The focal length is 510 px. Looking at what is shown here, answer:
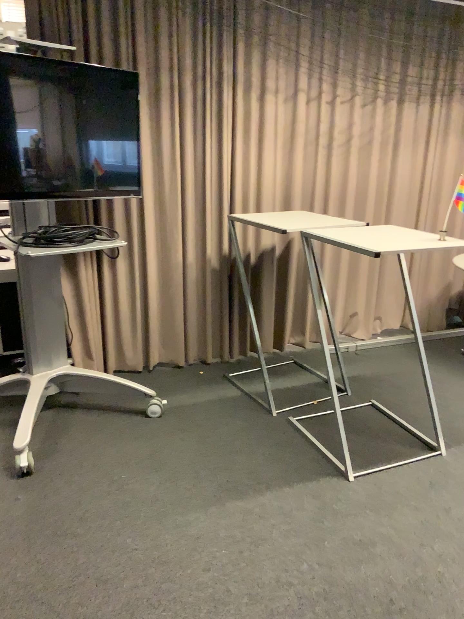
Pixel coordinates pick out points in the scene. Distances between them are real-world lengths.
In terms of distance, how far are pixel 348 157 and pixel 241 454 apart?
2230 mm

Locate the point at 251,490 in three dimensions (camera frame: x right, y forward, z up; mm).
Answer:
(92, 2334, -853)

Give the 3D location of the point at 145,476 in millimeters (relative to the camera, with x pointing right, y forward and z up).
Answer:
(-405, 2422, -817)

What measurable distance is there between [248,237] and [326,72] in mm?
1195

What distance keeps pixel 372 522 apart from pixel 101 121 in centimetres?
232

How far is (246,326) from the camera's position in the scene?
12.3 feet

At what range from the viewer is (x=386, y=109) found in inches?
144

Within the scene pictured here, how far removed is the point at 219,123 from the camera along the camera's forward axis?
10.7 feet

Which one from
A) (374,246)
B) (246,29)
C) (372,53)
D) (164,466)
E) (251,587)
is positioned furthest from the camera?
(372,53)

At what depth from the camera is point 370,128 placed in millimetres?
3664

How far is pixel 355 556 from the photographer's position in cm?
197

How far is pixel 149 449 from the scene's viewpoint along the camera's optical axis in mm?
2637

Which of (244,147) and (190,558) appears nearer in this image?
(190,558)

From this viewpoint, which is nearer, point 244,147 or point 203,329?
point 244,147

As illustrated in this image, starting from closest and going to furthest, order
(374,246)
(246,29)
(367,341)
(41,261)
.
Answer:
(374,246), (41,261), (246,29), (367,341)

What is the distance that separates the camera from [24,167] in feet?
8.01

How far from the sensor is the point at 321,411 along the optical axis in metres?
3.01

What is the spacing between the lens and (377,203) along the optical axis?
385cm

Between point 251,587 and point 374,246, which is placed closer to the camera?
point 251,587

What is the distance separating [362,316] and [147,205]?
198cm

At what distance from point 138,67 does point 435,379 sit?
2.73m

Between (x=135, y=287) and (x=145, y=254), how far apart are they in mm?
234

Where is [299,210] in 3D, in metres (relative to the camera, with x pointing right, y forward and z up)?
(0.47, 3.54, 0.64)
